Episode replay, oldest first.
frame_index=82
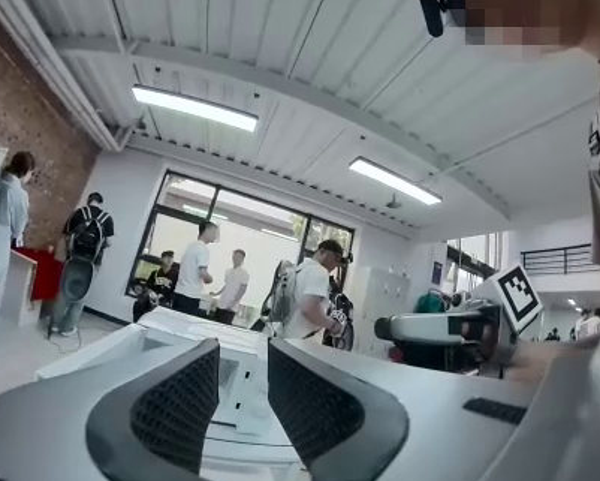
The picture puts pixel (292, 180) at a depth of 3.70 metres.
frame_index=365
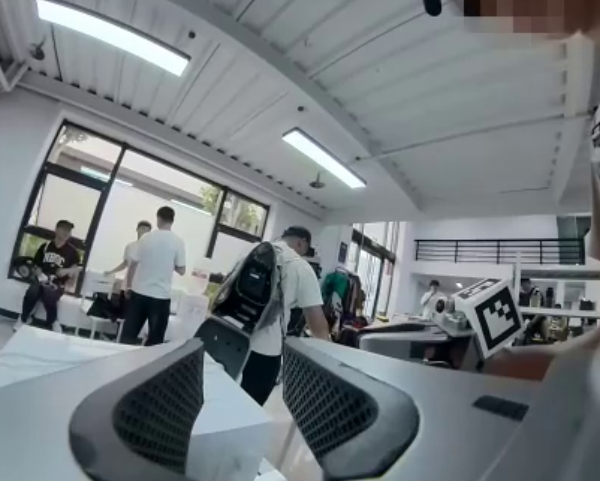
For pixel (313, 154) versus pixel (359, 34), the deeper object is pixel (313, 154).
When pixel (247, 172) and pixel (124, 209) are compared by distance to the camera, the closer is pixel (124, 209).
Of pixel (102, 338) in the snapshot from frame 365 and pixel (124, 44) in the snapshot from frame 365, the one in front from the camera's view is pixel (124, 44) in the snapshot from frame 365.
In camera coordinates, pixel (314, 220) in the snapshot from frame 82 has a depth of 4.19 metres.
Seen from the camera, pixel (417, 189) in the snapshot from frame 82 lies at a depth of 2.43 metres.
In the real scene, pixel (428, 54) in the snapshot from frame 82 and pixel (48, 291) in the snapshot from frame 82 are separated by 4.17 metres, point to point.
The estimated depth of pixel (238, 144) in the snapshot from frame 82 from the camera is 2.91 metres.
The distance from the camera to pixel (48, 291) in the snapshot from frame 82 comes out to 1.55 metres.
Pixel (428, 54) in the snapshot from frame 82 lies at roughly 1.26 metres from the camera.
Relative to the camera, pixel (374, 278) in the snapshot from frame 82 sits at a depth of 3.64 metres.
